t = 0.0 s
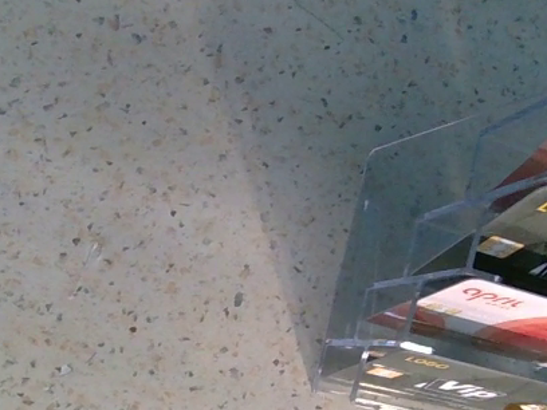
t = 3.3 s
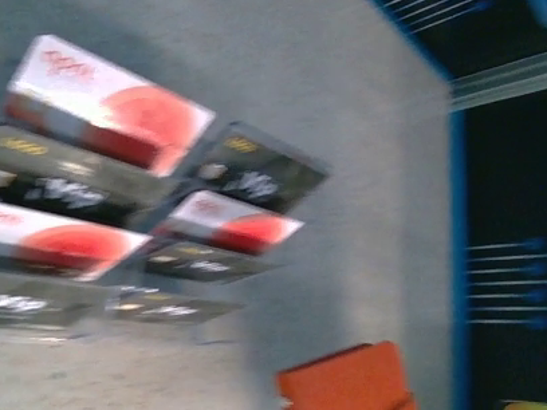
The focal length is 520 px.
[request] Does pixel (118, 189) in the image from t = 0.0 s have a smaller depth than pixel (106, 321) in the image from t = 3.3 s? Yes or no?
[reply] Yes
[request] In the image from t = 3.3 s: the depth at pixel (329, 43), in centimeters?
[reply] 56.4 centimetres
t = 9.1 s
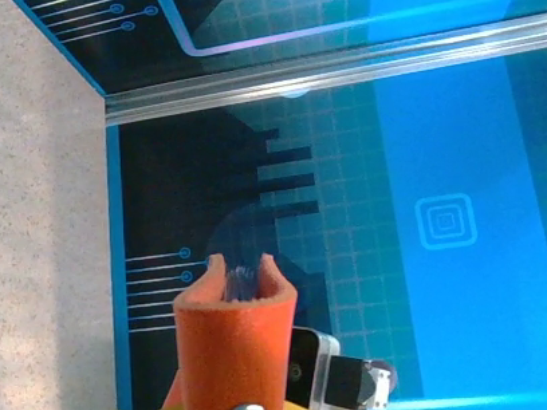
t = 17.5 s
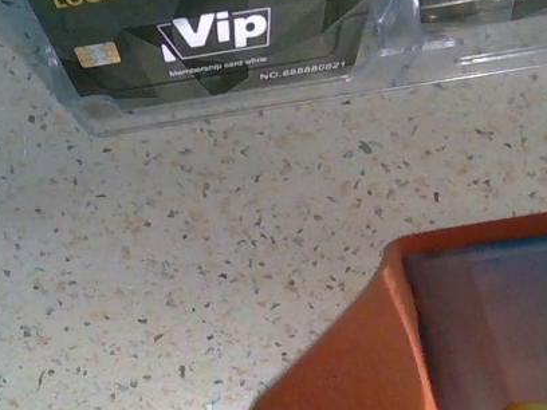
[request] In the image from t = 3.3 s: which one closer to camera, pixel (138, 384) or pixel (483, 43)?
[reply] Pixel (138, 384)
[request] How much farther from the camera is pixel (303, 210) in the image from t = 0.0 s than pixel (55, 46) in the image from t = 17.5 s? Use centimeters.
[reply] 7.8 centimetres
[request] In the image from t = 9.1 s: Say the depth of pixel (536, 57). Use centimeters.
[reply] 80.8 centimetres
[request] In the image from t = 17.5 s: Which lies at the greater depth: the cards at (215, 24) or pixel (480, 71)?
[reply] Pixel (480, 71)
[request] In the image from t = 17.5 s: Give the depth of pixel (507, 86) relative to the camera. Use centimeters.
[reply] 18.2 centimetres
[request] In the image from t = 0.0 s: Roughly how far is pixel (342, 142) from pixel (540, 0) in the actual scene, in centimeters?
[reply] 12.2 centimetres
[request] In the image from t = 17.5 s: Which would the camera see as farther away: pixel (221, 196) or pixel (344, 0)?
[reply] Pixel (221, 196)
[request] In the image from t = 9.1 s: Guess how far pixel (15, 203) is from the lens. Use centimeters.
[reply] 50.8 centimetres
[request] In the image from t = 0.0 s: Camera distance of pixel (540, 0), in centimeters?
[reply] 25.5 centimetres
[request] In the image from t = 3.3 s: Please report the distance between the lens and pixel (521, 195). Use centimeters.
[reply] 80.2 centimetres
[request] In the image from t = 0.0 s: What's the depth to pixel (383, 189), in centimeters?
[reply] 22.3 centimetres
